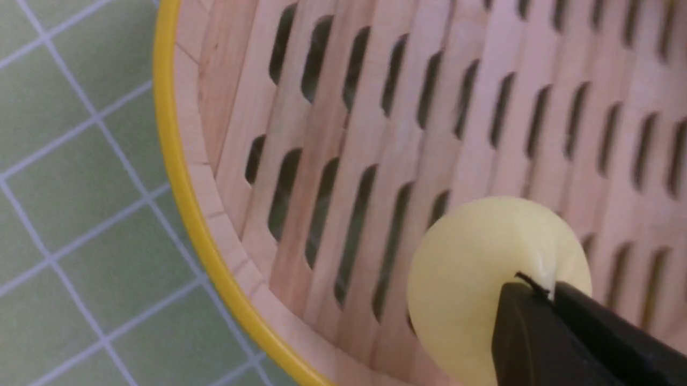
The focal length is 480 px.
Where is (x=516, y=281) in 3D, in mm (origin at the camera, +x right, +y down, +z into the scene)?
(40, 20, 115)

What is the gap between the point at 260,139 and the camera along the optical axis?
0.591 feet

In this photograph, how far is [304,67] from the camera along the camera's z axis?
18.5 centimetres

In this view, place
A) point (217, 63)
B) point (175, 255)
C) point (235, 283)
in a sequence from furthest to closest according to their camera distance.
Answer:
point (175, 255), point (217, 63), point (235, 283)

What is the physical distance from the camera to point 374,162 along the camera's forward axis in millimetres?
181

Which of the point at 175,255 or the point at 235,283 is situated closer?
the point at 235,283

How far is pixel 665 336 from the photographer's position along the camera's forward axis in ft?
0.60

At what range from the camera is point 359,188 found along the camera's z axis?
18.5cm

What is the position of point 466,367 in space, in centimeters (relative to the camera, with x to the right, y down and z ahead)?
(3.0, 4.2, 12.2)

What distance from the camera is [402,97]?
0.602ft

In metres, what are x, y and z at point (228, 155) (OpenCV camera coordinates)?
(-0.041, -0.015, 0.169)

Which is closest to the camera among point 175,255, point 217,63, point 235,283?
point 235,283

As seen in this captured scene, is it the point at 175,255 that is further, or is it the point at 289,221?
the point at 175,255

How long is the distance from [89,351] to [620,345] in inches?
7.88

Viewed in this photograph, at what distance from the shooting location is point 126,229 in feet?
0.68

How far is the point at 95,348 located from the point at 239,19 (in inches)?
5.80

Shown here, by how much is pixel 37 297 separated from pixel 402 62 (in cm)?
17.9

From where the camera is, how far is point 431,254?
0.13 m

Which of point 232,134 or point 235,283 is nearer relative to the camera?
point 235,283

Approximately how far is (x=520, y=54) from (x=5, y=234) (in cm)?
22.3

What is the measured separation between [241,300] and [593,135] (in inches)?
5.66

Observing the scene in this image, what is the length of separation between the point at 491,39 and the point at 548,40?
22mm

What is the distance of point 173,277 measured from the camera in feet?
0.68
